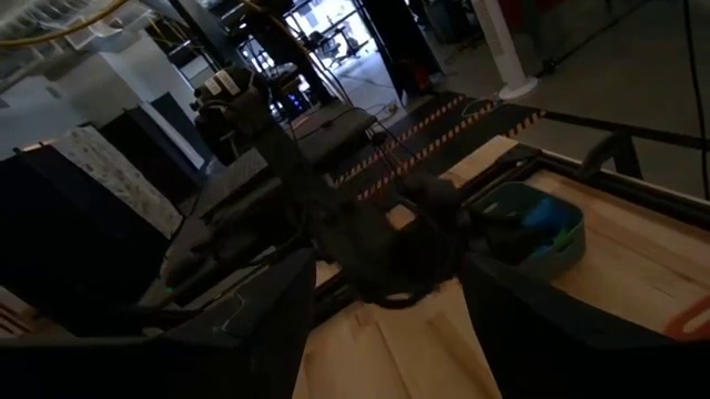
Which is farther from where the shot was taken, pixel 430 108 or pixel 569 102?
pixel 430 108

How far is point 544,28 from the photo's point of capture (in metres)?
2.802

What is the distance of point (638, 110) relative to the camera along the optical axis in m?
1.923

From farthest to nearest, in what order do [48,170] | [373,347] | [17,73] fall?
[17,73] → [48,170] → [373,347]

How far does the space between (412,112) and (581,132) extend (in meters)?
1.873

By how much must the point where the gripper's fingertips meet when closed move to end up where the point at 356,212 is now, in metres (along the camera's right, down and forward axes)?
(-0.012, -0.009, 0.223)

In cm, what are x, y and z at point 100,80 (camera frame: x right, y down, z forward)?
(-333.8, -157.7, 464.4)

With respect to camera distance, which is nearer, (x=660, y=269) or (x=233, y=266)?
(x=660, y=269)

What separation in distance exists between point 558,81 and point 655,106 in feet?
2.831

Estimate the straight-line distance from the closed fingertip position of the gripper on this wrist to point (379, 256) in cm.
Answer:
21.0

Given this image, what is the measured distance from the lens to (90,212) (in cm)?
332.1

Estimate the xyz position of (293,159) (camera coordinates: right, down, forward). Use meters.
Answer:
(-0.075, -0.050, 0.418)

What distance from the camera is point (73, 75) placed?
454.1 centimetres

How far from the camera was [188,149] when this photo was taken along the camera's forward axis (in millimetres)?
5167

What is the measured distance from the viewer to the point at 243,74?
465 mm

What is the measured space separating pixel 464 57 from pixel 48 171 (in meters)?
4.346

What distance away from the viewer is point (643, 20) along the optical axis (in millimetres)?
2667

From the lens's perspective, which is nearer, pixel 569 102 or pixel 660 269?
pixel 660 269

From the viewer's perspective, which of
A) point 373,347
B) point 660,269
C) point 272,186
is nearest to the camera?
point 660,269

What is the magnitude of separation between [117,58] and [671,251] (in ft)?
19.135

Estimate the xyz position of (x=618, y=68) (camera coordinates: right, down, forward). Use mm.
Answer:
(1705, -878, 2351)

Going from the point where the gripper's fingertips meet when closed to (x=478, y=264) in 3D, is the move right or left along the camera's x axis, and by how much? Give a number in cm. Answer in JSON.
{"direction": "right", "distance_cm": 2.1}

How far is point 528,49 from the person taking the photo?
306.4 cm

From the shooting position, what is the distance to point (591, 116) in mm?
2089

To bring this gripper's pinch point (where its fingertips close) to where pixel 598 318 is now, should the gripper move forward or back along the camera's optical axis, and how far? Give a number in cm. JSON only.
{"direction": "back", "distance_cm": 4.4}

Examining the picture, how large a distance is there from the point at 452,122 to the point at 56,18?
3817 millimetres

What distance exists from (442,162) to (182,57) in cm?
418.2
